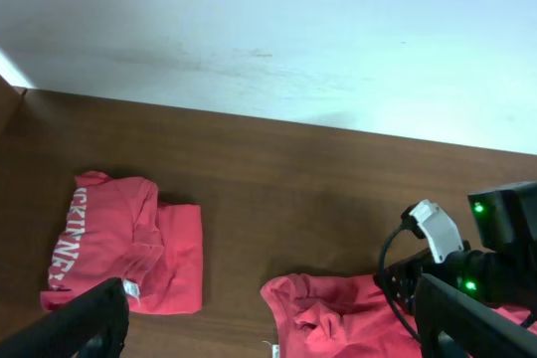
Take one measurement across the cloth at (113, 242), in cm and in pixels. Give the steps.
Physical size ≈ 21.8 cm
Endpoints: (59, 240), (201, 246)
Size in the image = sqrt((201 - 59)^2 + (246 - 240)^2) = 142 px
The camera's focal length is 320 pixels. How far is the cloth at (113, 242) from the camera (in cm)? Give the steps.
Distance from the camera = focal length * physical size / size in the image = 320 * 21.8 / 142 = 49.1 cm
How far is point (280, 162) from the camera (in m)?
0.636
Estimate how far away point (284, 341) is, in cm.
48.5
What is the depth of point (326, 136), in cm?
66.6
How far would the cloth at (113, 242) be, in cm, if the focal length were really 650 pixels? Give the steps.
Distance from the camera = focal length * physical size / size in the image = 650 * 21.8 / 142 = 99.8 cm
